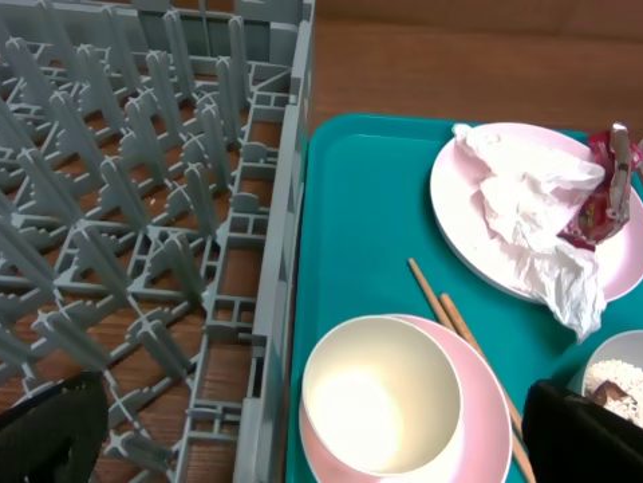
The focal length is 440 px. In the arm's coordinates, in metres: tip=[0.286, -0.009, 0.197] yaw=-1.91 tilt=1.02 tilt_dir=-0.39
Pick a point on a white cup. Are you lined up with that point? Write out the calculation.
White cup: at (379, 387)
Going straight down, the gripper lands at: (290, 472)
Gap right in the image ≈ 0.041 m
Gap up in the image ≈ 0.031 m
Image right, in the arm's axes = (cos(yaw), sin(yaw)) = (cos(-1.91), sin(-1.91)) = (-0.333, -0.943)
Image up, in the arm's axes = (-sin(yaw), cos(yaw)) = (0.943, -0.333)
Move = gap right × image right + gap up × image up = 0.041 × (-0.333, -0.943) + 0.031 × (0.943, -0.333) = (0.016, -0.049) m
New position = tip + move = (0.286, -0.009) + (0.016, -0.049) = (0.302, -0.058) m
Length of the move = √(0.016² + (-0.049)²) = 0.052 m
Lined up (within 0.02 m)? 0.052 ≥ 0.02, so no
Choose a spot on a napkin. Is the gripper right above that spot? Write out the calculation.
Napkin: at (537, 172)
Going straight down, the gripper lands at: (290, 472)
Gap right in the image ≈ 0.198 m
Gap up in the image ≈ 0.223 m
Image right, in the arm's axes = (cos(yaw), sin(yaw)) = (cos(-1.91), sin(-1.91)) = (-0.333, -0.943)
Image up, in the arm's axes = (-sin(yaw), cos(yaw)) = (0.943, -0.333)
Move = gap right × image right + gap up × image up = 0.198 × (-0.333, -0.943) + 0.223 × (0.943, -0.333) = (0.144, -0.261) m
New position = tip + move = (0.286, -0.009) + (0.144, -0.261) = (0.430, -0.270) m
Length of the move = √(0.144² + (-0.261)²) = 0.298 m
Lined up (within 0.02 m)? 0.298 ≥ 0.02, so no
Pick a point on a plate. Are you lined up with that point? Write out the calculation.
Plate: at (624, 252)
Going straight down, the gripper lands at: (290, 472)
Gap right in the image ≈ 0.270 m
Gap up in the image ≈ 0.161 m
Image right, in the arm's axes = (cos(yaw), sin(yaw)) = (cos(-1.91), sin(-1.91)) = (-0.333, -0.943)
Image up, in the arm's axes = (-sin(yaw), cos(yaw)) = (0.943, -0.333)
Move = gap right × image right + gap up × image up = 0.270 × (-0.333, -0.943) + 0.161 × (0.943, -0.333) = (0.062, -0.308) m
New position = tip + move = (0.286, -0.009) + (0.062, -0.308) = (0.348, -0.317) m
Length of the move = √(0.062² + (-0.308)²) = 0.314 m
Lined up (within 0.02 m)? 0.314 ≥ 0.02, so no
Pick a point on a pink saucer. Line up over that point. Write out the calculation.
Pink saucer: at (493, 435)
Going straight down, the gripper lands at: (290, 472)
Gap right in the image ≈ 0.112 m
Gap up in the image ≈ 0.016 m
Image right, in the arm's axes = (cos(yaw), sin(yaw)) = (cos(-1.91), sin(-1.91)) = (-0.333, -0.943)
Image up, in the arm's axes = (-sin(yaw), cos(yaw)) = (0.943, -0.333)
Move = gap right × image right + gap up × image up = 0.112 × (-0.333, -0.943) + 0.016 × (0.943, -0.333) = (-0.022, -0.111) m
New position = tip + move = (0.286, -0.009) + (-0.022, -0.111) = (0.264, -0.120) m
Length of the move = √((-0.022)² + (-0.111)²) = 0.113 m
Lined up to begin with (within 0.02 m)? 0.113 ≥ 0.02, so no
